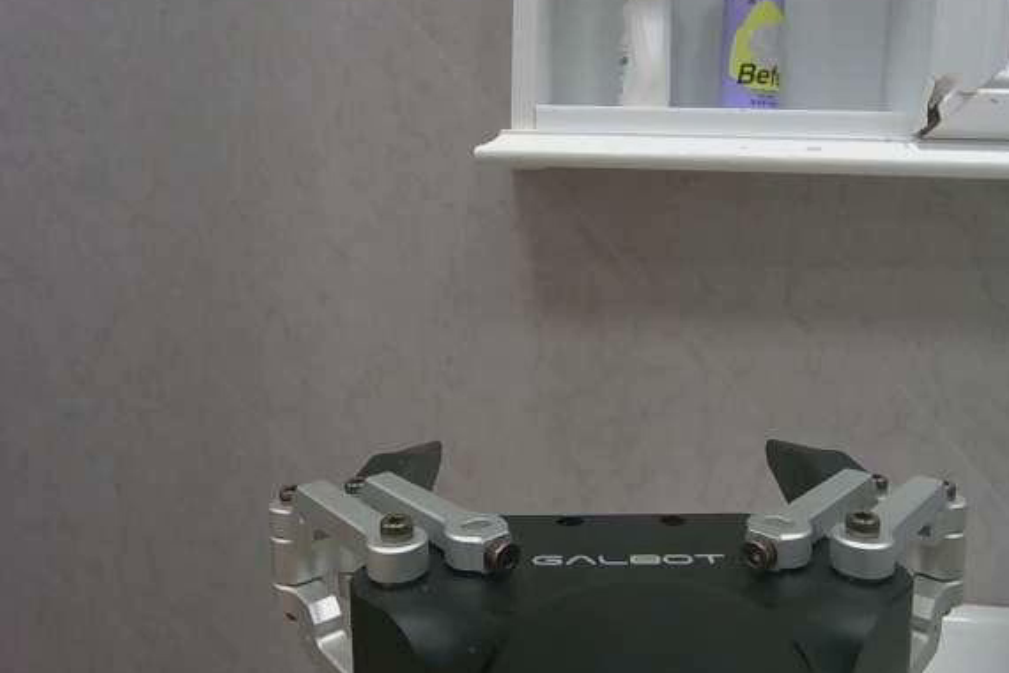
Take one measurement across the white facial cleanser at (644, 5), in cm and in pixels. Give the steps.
True span ~ 3.5 cm
Endpoints: (623, 5), (671, 6)
Apparent span = sqrt((671 - 623)**2 + (6 - 5)**2) = 48 px
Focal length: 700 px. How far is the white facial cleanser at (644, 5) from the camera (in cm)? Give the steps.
Depth = focal length * true span / apparent span = 700 * 3.5 / 48 = 51.0 cm
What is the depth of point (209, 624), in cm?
70.5
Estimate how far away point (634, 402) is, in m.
0.608
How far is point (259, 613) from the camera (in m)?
0.696
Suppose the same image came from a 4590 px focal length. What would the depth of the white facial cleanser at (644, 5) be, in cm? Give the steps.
Depth = focal length * true span / apparent span = 4590 * 3.5 / 48 = 334.7 cm
